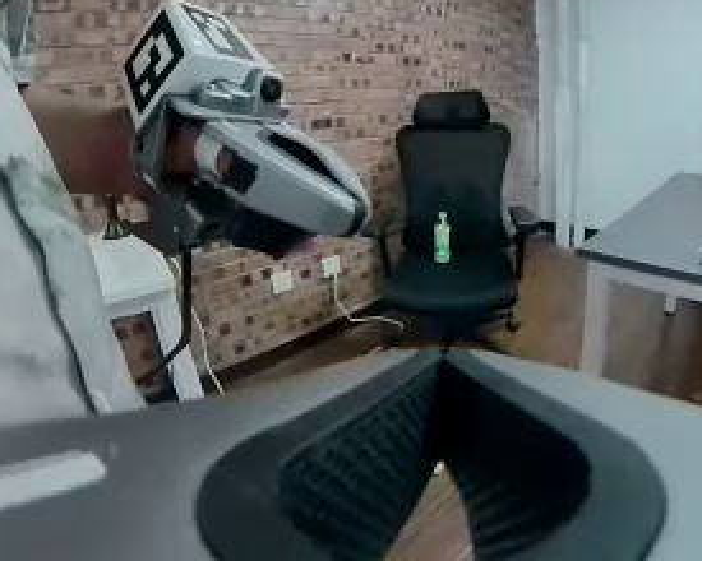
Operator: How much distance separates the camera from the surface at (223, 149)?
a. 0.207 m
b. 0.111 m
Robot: a.
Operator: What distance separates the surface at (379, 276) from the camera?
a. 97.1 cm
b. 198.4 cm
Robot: b.
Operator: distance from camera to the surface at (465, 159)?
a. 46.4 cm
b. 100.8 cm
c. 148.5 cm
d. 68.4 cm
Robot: c.
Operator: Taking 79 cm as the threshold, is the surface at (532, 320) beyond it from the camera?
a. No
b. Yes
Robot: b.
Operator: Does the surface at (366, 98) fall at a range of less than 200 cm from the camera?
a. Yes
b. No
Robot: a.
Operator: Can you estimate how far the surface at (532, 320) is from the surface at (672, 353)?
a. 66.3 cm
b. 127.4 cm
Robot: a.
